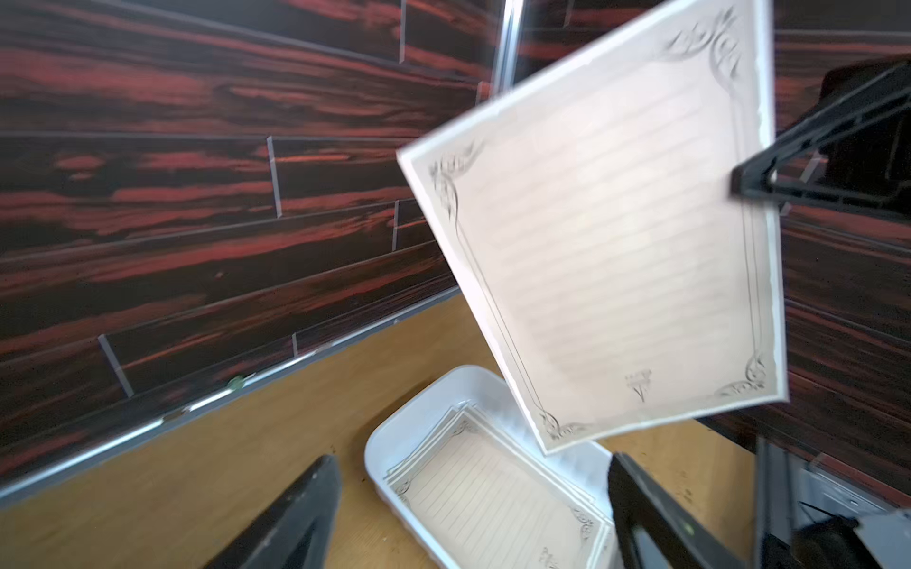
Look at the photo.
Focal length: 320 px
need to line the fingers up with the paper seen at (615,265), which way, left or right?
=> right
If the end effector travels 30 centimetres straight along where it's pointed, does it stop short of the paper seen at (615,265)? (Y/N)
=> N
